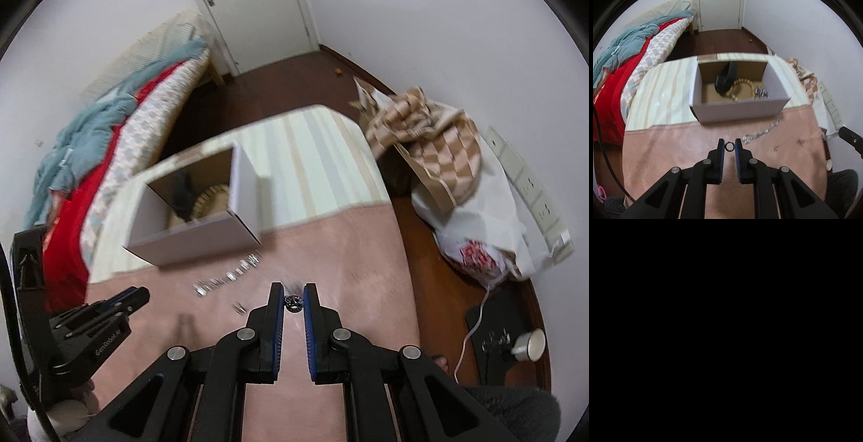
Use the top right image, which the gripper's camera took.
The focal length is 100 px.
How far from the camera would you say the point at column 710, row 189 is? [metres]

~0.154 m

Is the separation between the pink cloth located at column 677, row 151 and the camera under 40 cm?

Yes

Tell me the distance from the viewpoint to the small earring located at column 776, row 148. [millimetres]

~195 mm

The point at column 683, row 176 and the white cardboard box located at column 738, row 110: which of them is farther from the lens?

The white cardboard box located at column 738, row 110

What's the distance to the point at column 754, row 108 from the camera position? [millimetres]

~186 mm

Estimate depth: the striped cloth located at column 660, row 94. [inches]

~9.8 in

